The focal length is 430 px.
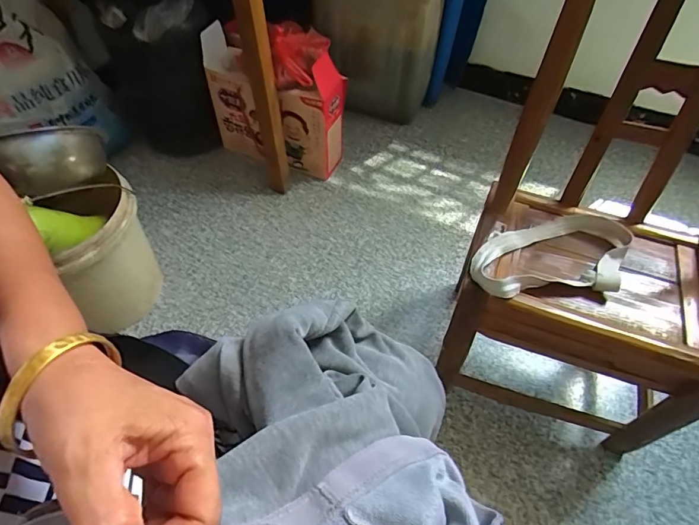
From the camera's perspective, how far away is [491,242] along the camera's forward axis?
63.7 cm

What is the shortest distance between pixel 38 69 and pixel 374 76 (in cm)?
79.0

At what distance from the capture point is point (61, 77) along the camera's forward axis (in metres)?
0.944

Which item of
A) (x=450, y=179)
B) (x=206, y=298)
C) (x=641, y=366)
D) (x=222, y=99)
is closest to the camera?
(x=641, y=366)

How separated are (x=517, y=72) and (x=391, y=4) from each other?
1.646ft

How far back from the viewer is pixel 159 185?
1121 millimetres

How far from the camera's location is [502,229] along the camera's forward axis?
0.654 meters

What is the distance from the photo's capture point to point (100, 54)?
1023mm

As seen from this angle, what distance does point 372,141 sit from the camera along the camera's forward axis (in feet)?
4.127

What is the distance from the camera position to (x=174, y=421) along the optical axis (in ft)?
0.623

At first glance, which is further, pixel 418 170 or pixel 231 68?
pixel 418 170

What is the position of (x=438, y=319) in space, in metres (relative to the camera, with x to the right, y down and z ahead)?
(0.189, 0.122, 0.913)

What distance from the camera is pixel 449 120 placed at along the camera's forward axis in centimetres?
135.0

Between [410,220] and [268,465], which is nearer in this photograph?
[268,465]

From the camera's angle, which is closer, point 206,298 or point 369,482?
point 369,482

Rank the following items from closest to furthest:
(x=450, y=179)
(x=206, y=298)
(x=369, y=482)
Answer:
(x=369, y=482) < (x=206, y=298) < (x=450, y=179)

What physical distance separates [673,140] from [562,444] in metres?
0.541

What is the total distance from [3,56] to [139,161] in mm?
353

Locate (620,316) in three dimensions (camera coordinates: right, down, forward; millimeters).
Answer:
(375, 75, 595)

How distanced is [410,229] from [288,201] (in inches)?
12.59

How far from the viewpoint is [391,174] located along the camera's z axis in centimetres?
118.5

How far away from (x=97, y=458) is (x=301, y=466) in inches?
6.27

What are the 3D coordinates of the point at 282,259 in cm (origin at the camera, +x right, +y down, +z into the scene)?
(-15.4, -0.6, 99.0)
